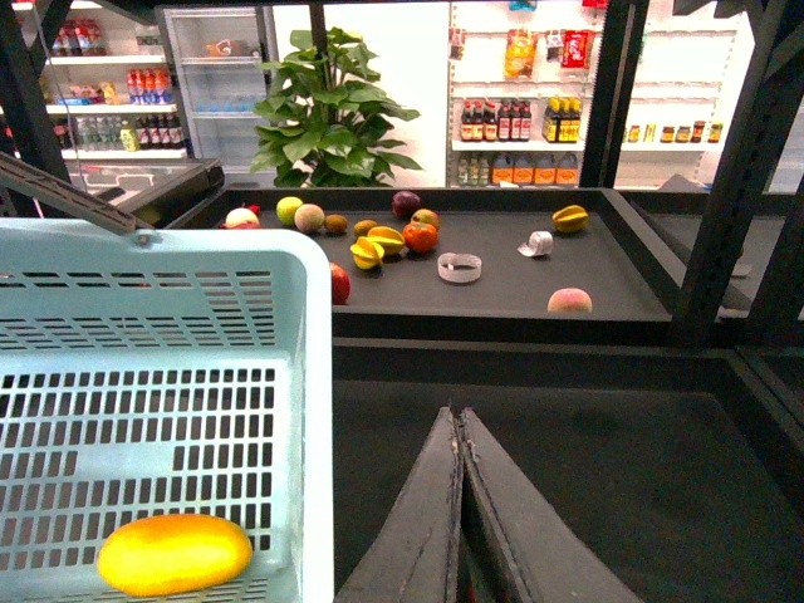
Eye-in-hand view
Camera view: the basket at pixel 163,265 left or right of the gripper?
=> Left.
The mango at pixel 173,552, left or right of the fingertips, and how much in centimetres?
=> Left: 18.9cm.
How much do I need to move up or down, in my own frame, to center the gripper on the mango at pixel 173,552 in centimetres?
=> Down: 29.3cm.
How much reach is still needed along the approach axis to get level with the basket at pixel 163,265 in centimetres?
=> 25.3cm.
